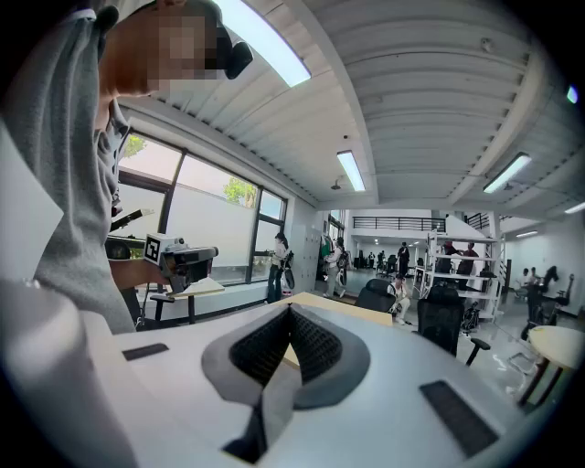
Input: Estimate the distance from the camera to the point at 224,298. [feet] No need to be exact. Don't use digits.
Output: Seven feet
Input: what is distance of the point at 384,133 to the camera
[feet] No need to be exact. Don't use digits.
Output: Four feet
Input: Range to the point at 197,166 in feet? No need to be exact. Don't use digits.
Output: Six feet
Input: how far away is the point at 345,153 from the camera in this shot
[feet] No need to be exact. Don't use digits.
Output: Five feet
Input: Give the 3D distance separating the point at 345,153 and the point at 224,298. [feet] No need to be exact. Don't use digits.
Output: Nine feet
